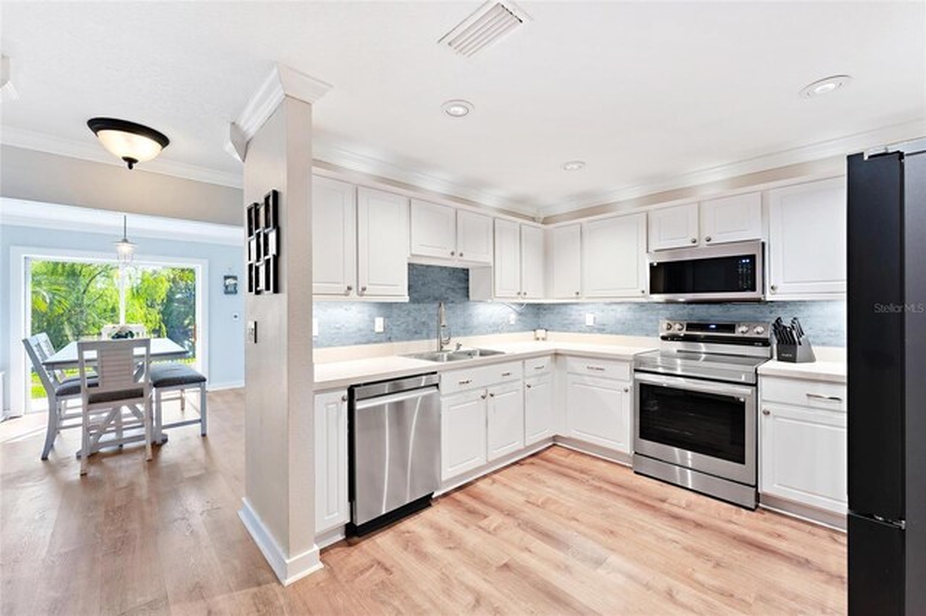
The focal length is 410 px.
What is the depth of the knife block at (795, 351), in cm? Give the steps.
Edge pixels: (775, 349), (812, 349)
Real size ≈ 25.0 cm
Apparent size = 812 − 775 = 37 px
Depth = focal length × real size / apparent size = 410 × 25.0 / 37 = 277.0 cm
